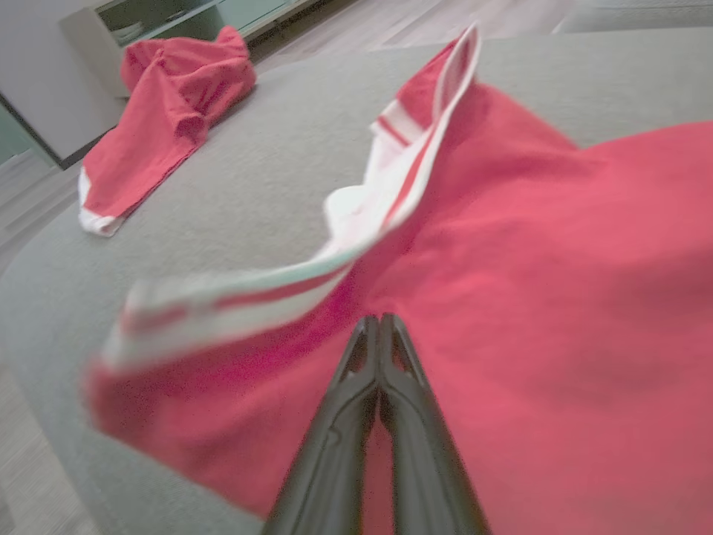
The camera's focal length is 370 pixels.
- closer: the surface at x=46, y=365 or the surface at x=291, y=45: the surface at x=46, y=365
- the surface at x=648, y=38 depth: 24.4 cm
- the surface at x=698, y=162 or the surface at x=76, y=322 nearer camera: the surface at x=698, y=162
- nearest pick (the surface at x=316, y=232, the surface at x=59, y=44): the surface at x=316, y=232
